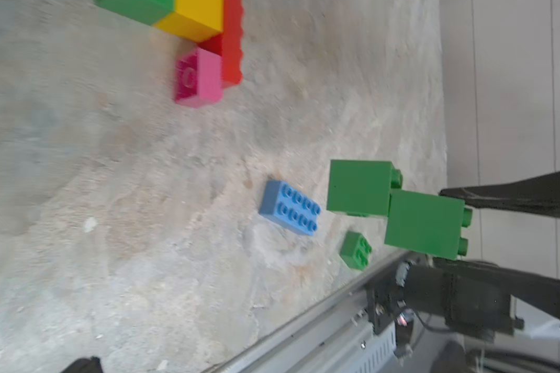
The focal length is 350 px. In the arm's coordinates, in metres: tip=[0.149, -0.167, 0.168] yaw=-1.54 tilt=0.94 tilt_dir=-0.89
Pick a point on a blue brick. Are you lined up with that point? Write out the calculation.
Blue brick: at (291, 209)
Going straight down, the gripper lands at: (67, 275)
Offset right in the picture ~ 0.176 m
Offset up in the picture ~ 0.027 m
Picture right, in the arm's axes = (cos(yaw), sin(yaw)) = (cos(-1.54), sin(-1.54)) = (0.031, -1.000)
Picture up, in the arm's axes = (-sin(yaw), cos(yaw)) = (1.000, 0.031)
Move = offset right * picture right + offset up * picture up = 0.176 * (0.031, -1.000) + 0.027 * (1.000, 0.031) = (0.032, -0.175) m
Target = tip + move = (0.149, -0.167) + (0.032, -0.175) = (0.181, -0.342) m
Distance to move = sqrt(0.032**2 + (-0.175)**2) = 0.178 m
Lined up (within 0.02 m)? 0.178 >= 0.02, so no
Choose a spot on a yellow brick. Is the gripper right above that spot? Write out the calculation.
Yellow brick: at (193, 21)
Going straight down, the gripper lands at: (67, 275)
Offset right in the picture ~ 0.065 m
Offset up in the picture ~ 0.151 m
Picture right, in the arm's axes = (cos(yaw), sin(yaw)) = (cos(-1.54), sin(-1.54)) = (0.031, -1.000)
Picture up, in the arm's axes = (-sin(yaw), cos(yaw)) = (1.000, 0.031)
Move = offset right * picture right + offset up * picture up = 0.065 * (0.031, -1.000) + 0.151 * (1.000, 0.031) = (0.153, -0.060) m
Target = tip + move = (0.149, -0.167) + (0.153, -0.060) = (0.302, -0.227) m
Distance to move = sqrt(0.153**2 + (-0.060)**2) = 0.164 m
Lined up (within 0.02 m)? 0.164 >= 0.02, so no
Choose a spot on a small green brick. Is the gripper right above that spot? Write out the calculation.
Small green brick: at (357, 250)
Going straight down, the gripper lands at: (67, 275)
Offset right in the picture ~ 0.297 m
Offset up in the picture ~ -0.023 m (measured in the arm's xy plane; from this camera angle, the point appears above the landing spot)
Picture right, in the arm's axes = (cos(yaw), sin(yaw)) = (cos(-1.54), sin(-1.54)) = (0.031, -1.000)
Picture up, in the arm's axes = (-sin(yaw), cos(yaw)) = (1.000, 0.031)
Move = offset right * picture right + offset up * picture up = 0.297 * (0.031, -1.000) + (-0.023) * (1.000, 0.031) = (-0.014, -0.298) m
Target = tip + move = (0.149, -0.167) + (-0.014, -0.298) = (0.135, -0.465) m
Distance to move = sqrt((-0.014)**2 + (-0.298)**2) = 0.298 m
Lined up (within 0.02 m)? 0.298 >= 0.02, so no
